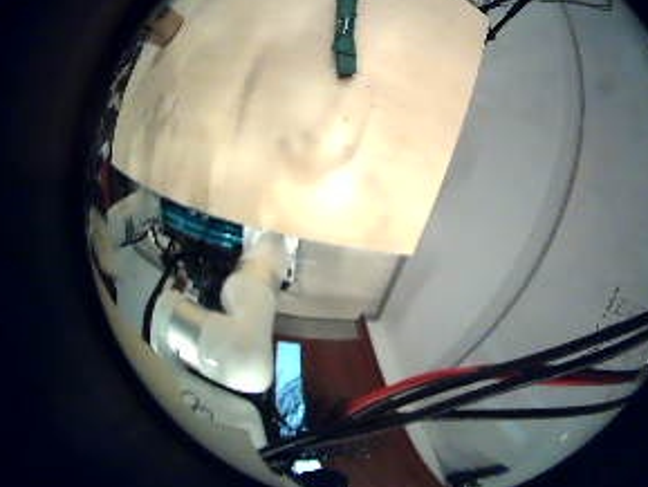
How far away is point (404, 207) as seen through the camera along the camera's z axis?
346 millimetres

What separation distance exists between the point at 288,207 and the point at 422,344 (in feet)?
4.012

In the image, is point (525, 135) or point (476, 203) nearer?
point (525, 135)

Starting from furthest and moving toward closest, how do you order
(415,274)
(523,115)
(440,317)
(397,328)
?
(397,328) > (415,274) > (440,317) > (523,115)

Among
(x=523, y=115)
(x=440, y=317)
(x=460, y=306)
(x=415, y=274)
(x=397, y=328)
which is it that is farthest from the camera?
(x=397, y=328)

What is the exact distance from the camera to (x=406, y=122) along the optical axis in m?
0.249

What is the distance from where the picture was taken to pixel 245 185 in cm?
33.5

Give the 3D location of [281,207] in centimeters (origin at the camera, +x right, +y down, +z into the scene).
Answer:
(-9.0, -7.0, 35.5)

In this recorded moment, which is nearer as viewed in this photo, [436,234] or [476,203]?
[476,203]

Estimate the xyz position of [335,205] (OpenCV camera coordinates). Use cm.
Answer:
(2.1, -7.8, 34.9)

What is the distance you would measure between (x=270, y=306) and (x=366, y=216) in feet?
0.833

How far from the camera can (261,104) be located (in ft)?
0.836

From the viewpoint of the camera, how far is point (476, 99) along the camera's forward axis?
1.474 ft

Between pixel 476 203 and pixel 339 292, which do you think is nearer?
pixel 476 203

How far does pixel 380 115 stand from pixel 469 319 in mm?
967

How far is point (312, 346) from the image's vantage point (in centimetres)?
149.7

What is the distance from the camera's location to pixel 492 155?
449 millimetres

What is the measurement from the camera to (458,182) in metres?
0.697

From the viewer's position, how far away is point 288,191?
0.338 m

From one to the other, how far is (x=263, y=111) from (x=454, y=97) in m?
0.415

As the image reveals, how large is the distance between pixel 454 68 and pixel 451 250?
0.881 metres

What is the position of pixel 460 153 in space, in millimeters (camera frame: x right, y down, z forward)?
(772, -507, 655)

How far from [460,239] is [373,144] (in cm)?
77.7
